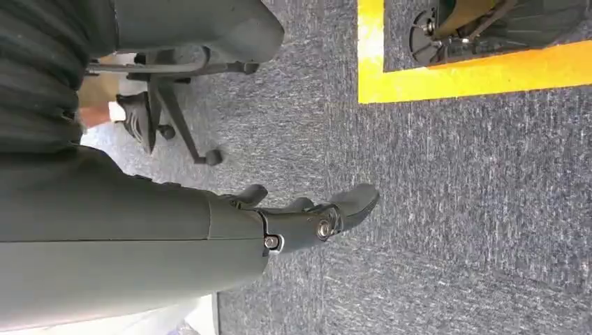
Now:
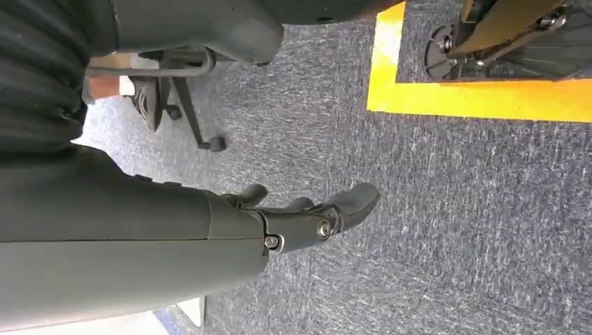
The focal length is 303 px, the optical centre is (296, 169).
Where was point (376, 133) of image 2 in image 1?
[371, 125]
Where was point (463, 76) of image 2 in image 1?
[449, 57]
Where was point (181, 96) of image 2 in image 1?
[173, 114]
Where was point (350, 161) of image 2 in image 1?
[348, 156]
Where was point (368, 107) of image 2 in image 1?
[360, 100]
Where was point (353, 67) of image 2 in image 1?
[340, 63]
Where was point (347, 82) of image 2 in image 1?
[336, 79]
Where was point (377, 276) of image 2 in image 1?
[389, 269]
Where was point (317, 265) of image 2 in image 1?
[328, 265]
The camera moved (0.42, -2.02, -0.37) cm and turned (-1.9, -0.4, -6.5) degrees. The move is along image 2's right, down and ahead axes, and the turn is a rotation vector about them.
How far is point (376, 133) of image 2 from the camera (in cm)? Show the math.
Same point in image 1: (371, 125)
Lens distortion: small
With the camera's turn undone = (371, 125) rotated by (1.9, 0.4, 6.5) degrees = (379, 124)
Disparity in y = 124 - 133 = -9 px, too small to triangulate
Estimated depth: about 64.9 cm
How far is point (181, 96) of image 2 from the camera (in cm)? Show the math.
Same point in image 1: (173, 114)
Lens distortion: small
With the camera's turn undone = (173, 114) rotated by (1.9, 0.4, 6.5) degrees = (182, 90)
Disparity in y = 90 - 96 = -6 px, too small to triangulate
Estimated depth: about 105.7 cm
